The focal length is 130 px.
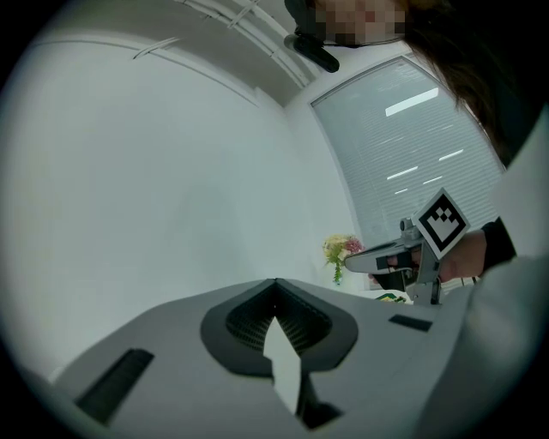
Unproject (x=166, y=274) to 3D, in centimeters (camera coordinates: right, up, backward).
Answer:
(-27.9, -14.8, -26.4)

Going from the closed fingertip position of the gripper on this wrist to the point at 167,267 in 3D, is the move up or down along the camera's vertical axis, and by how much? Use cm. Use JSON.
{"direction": "down", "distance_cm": 7.5}

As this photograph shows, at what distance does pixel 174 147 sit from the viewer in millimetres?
344

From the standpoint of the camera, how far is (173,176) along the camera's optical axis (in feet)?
1.09

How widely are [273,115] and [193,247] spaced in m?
1.17

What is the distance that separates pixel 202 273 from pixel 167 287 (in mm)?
103

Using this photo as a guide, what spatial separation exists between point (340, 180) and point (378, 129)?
1.522 feet

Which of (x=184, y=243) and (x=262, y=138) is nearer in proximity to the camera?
(x=184, y=243)

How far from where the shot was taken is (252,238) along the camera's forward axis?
50.0 centimetres

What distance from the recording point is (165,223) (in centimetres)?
29.4

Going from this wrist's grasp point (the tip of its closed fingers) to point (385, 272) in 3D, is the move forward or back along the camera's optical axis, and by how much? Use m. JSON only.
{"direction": "forward", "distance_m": 0.037}

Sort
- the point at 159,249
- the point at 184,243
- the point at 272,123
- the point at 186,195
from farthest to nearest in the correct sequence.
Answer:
the point at 272,123 → the point at 186,195 → the point at 184,243 → the point at 159,249

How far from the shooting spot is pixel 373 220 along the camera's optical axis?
0.65 metres

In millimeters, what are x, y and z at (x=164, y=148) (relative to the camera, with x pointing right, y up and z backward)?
(-359, 227, -317)

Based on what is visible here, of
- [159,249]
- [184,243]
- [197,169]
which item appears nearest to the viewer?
[159,249]

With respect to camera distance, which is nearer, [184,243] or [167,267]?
[167,267]

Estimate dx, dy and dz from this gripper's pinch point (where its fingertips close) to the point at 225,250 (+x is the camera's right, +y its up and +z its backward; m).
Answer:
(-0.170, -0.055, -0.296)

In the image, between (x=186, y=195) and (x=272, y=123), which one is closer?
(x=186, y=195)

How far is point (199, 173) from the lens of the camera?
399 millimetres

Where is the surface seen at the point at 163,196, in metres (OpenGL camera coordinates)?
(-0.316, 0.061, -0.301)

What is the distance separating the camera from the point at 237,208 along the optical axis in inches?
19.04

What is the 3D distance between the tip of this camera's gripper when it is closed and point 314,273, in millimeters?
741

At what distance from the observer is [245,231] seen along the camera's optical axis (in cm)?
48.5

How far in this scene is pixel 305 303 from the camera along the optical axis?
64 mm

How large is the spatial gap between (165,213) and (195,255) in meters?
0.14

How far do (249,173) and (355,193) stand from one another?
0.65 meters

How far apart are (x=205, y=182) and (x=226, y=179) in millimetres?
91
